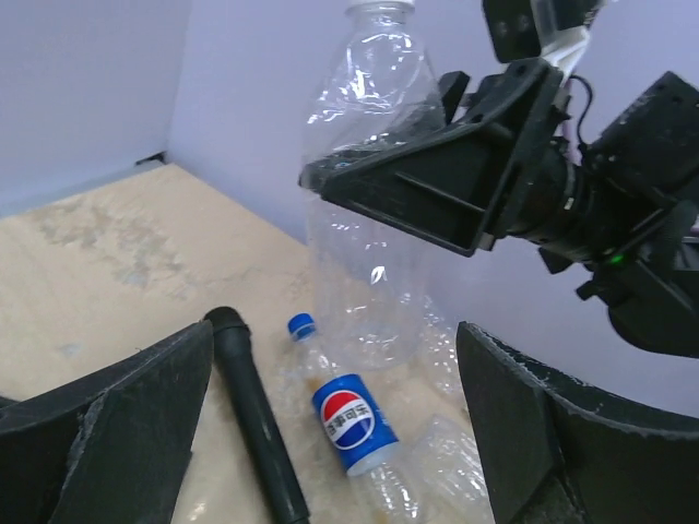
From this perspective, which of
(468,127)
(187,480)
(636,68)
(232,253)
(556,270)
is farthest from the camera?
(232,253)

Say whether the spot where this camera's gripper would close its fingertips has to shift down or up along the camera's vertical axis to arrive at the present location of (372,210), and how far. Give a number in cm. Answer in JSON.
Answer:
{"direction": "up", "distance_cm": 5.2}

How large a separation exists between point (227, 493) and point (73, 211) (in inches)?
15.12

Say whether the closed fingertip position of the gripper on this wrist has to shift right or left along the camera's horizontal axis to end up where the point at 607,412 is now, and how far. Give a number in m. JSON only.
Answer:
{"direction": "right", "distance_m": 0.052}

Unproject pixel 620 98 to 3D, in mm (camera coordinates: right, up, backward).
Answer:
(279, 176, -445)

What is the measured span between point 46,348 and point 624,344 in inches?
26.45

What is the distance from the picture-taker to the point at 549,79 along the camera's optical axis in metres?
0.20

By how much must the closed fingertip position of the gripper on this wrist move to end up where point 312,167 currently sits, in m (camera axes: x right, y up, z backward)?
(-0.014, 0.074, -0.066)

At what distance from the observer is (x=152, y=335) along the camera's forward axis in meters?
0.43

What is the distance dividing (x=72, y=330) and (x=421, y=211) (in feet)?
1.18

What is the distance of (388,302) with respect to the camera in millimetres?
248

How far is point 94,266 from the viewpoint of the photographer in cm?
46.0

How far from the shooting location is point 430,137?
205 millimetres

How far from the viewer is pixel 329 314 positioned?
0.25 meters

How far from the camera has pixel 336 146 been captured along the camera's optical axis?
0.21 m

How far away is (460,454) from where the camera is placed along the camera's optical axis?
1.381 ft

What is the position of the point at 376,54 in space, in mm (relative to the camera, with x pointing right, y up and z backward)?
(9, 98, -197)

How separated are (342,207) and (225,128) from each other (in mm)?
505

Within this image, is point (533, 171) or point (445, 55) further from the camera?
point (445, 55)

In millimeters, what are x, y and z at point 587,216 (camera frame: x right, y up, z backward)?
(139, 29, -255)

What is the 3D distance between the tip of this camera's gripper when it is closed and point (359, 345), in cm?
10.7

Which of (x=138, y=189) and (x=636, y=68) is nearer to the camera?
(x=636, y=68)

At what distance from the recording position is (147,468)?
10.2 cm

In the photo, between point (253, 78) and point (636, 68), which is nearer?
point (636, 68)

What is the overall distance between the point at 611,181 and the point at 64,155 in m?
0.60

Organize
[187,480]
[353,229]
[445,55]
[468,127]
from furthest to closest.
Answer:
[445,55]
[187,480]
[353,229]
[468,127]

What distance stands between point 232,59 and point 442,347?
49.4 cm
